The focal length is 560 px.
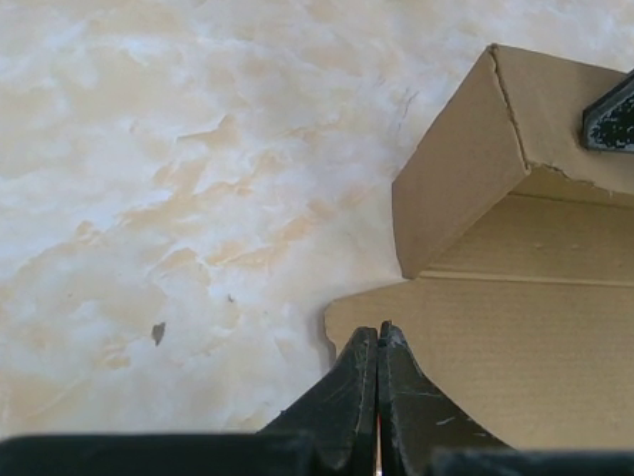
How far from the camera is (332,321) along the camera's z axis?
0.223 m

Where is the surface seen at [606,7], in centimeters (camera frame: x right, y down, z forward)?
(21.4, -17.1, 39.8)

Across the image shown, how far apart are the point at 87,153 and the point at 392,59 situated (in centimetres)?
16.6

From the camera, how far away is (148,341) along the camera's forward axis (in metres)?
0.205

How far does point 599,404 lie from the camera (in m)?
0.237

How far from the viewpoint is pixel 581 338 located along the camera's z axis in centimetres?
25.3

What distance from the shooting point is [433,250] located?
0.222m

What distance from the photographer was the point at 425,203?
0.758 feet

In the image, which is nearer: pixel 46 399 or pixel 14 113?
pixel 46 399

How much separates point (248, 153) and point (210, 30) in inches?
2.86

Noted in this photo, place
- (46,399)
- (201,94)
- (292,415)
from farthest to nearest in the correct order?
(201,94) > (46,399) > (292,415)

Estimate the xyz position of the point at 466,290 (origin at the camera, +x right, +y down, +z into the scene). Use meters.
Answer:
(0.069, 0.024, 0.249)

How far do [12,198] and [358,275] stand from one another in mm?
135

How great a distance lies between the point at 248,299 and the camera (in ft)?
0.727

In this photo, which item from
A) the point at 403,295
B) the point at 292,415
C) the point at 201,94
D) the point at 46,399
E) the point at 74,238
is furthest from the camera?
the point at 201,94

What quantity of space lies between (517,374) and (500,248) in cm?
6.3

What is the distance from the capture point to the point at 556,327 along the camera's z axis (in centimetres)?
25.2

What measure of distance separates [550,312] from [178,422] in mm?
173

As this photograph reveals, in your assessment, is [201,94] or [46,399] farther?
[201,94]

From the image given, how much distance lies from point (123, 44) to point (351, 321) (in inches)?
6.40

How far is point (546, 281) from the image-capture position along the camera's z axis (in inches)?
10.37

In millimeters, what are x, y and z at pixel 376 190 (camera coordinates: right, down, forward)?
(29, -22, 263)

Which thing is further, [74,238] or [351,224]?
[351,224]
